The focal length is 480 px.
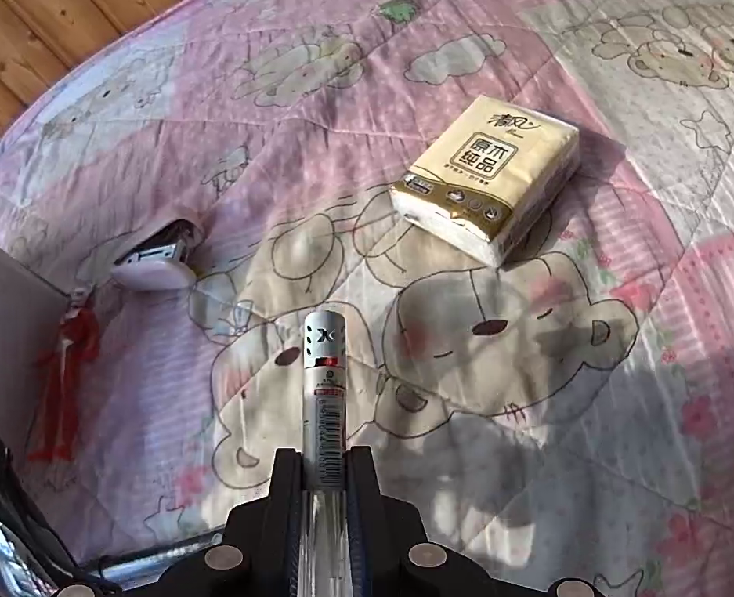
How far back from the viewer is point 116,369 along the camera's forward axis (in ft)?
0.793

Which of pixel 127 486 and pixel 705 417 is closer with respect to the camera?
pixel 705 417

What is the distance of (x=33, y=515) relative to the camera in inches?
4.97

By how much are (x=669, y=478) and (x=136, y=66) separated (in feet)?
1.943

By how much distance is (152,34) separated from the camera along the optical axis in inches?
18.96

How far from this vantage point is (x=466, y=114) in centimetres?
21.4

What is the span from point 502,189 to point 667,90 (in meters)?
0.141

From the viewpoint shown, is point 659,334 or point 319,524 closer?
point 319,524

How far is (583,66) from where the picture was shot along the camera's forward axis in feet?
0.790

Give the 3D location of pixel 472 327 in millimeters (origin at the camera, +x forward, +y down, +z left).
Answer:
(188, 11, -42)

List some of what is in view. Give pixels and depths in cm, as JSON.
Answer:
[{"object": "pink quilt", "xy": [715, 258], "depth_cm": 16.6}, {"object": "slim white pen-like tube", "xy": [323, 414], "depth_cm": 11.9}]

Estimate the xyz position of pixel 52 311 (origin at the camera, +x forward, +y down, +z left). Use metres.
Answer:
(0.273, 0.005, 0.209)

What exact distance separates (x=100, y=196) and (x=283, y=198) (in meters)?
0.188

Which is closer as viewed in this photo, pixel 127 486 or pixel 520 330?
pixel 520 330

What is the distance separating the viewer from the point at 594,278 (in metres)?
0.181

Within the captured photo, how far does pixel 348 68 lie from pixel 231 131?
0.303 feet

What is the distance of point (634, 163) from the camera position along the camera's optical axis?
200mm

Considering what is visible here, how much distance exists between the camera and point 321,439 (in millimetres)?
115
